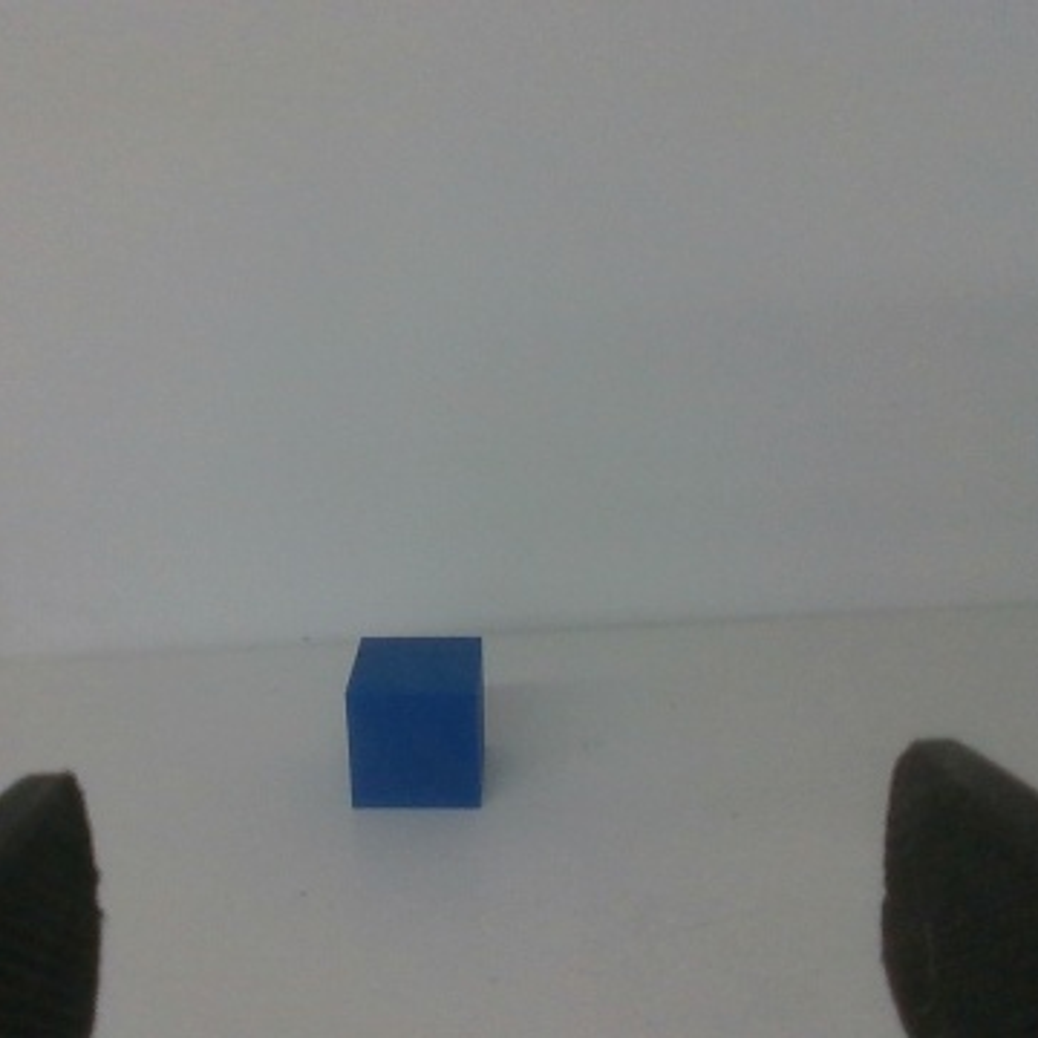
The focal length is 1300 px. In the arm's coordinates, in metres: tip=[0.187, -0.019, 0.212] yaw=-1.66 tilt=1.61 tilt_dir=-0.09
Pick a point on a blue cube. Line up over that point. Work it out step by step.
Blue cube: pixel (416, 676)
Spot straight below the gripper: below the image
Gap right in the image ≈ -0.022 m
Gap up in the image ≈ 0.361 m
Image right, in the arm's axes = (cos(yaw), sin(yaw)) = (cos(-1.66), sin(-1.66)) = (-0.089, -0.996)
Image up, in the arm's axes = (-sin(yaw), cos(yaw)) = (0.996, -0.089)
Move = gap right × image right + gap up × image up = -0.022 × (-0.089, -0.996) + 0.361 × (0.996, -0.089) = (0.362, -0.010) m
New position = tip + move = (0.187, -0.019) + (0.362, -0.010) = (0.549, -0.029) m
Distance to move = √(0.362² + (-0.010)²) = 0.362 m
Lined up before moving (within 0.02 m)? 0.362 ≥ 0.02, so no
